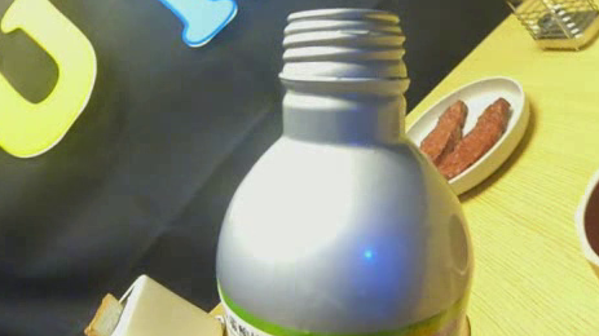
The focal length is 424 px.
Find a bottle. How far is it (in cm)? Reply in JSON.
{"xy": [342, 262], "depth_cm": 8.1}
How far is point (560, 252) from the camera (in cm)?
29.0
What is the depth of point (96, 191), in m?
0.648
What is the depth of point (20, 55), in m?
0.553
